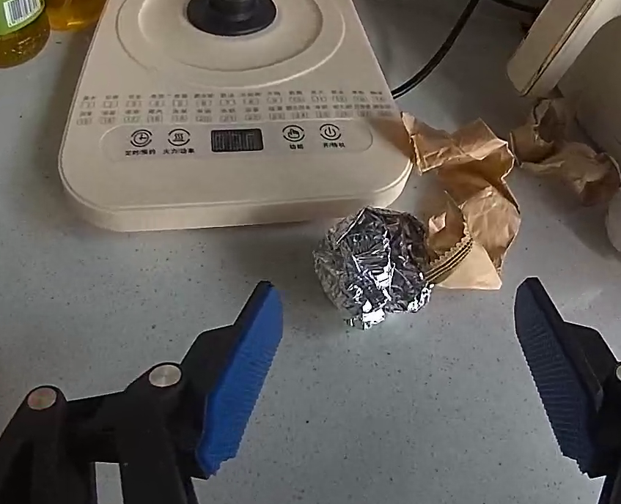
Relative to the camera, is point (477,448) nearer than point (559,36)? yes
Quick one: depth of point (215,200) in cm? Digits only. 18.1
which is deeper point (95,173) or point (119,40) point (119,40)
